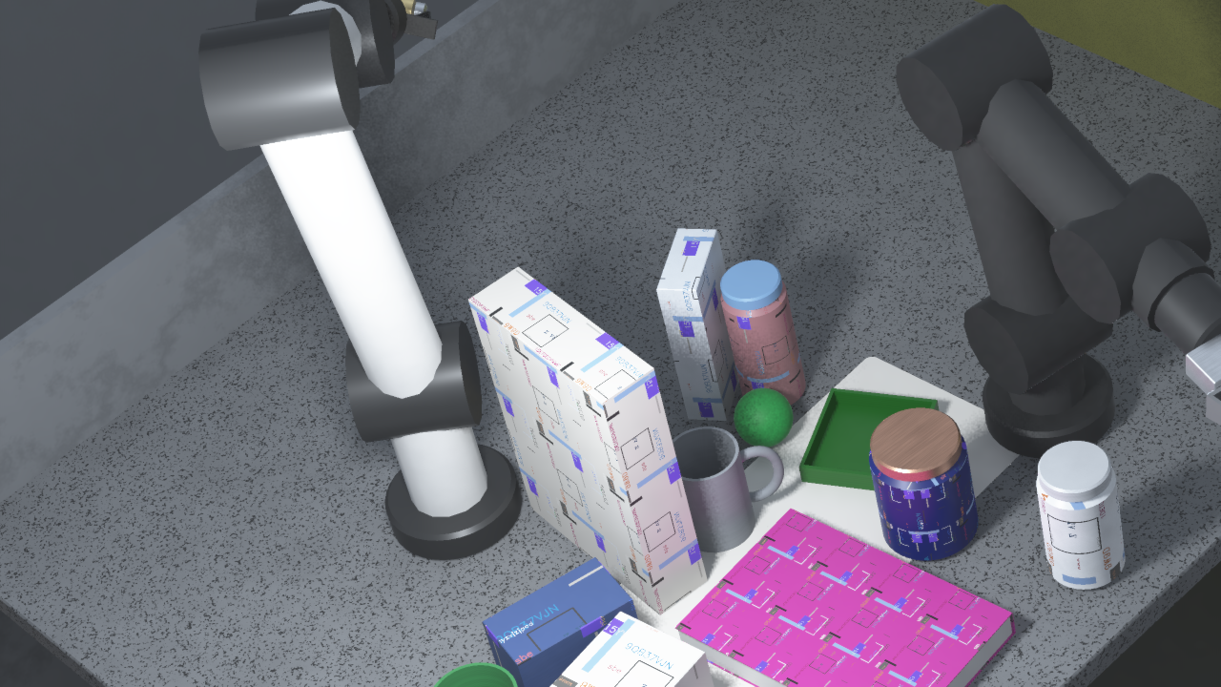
the jar at (922, 484) depth from viewpoint (cm): 268
range to the box at (698, 323) (cm): 285
farther from lens, the mug at (721, 486) or the point at (1181, 611): point at (1181, 611)
depth reading for the point at (534, 265) (cm): 316
the point at (1123, 559) camera distance (cm): 269
the point at (1008, 441) observed depth (cm): 282
the point at (550, 451) range from camera (cm): 276
